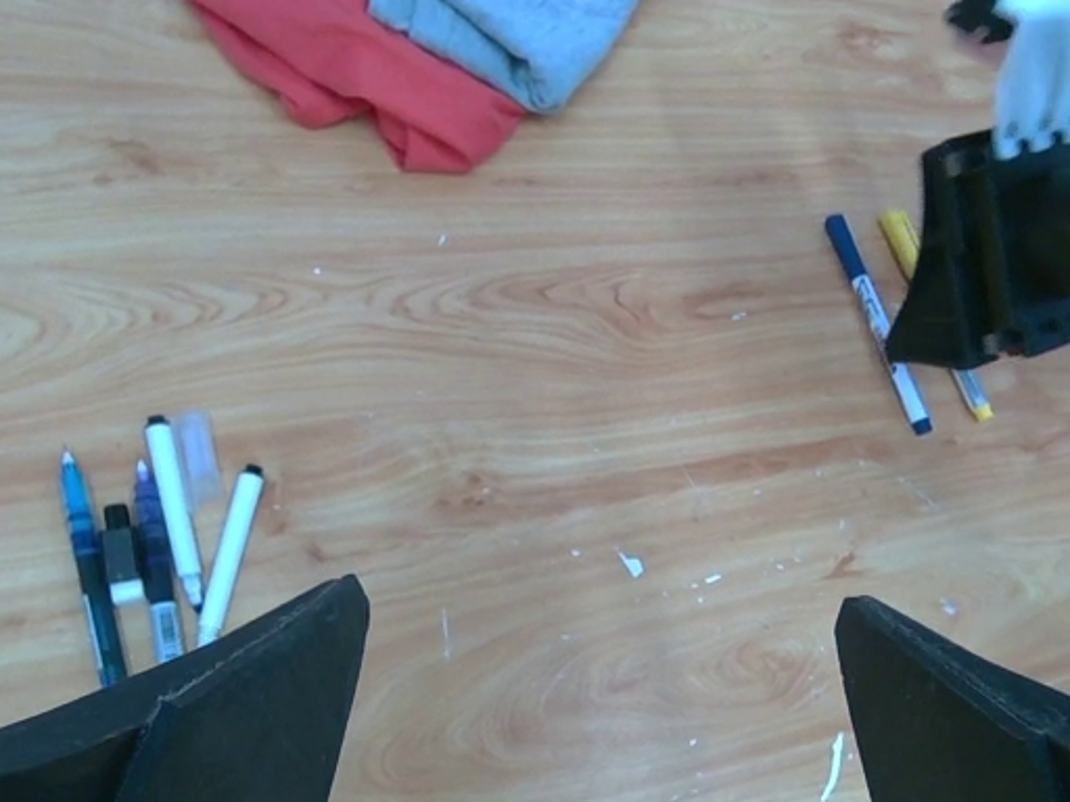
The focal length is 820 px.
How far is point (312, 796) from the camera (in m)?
0.124
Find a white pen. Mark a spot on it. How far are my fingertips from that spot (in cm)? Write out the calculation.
Where the fingertips would meet: pixel (598, 604), depth ≈ 14.9 cm
White pen: pixel (159, 437), depth ≈ 34.1 cm
Forward = object depth − fingertip depth = 34.1 − 14.9 = 19.2 cm
Right of the fingertips ≈ -18.5 cm
Down from the fingertips ≈ -4.6 cm
Straight-line distance = √(forward² + right² + down²) = √(19.2² + (-18.5)² + (-4.6)²) = 27.1 cm
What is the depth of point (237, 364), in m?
0.367
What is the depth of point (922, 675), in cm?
10.9
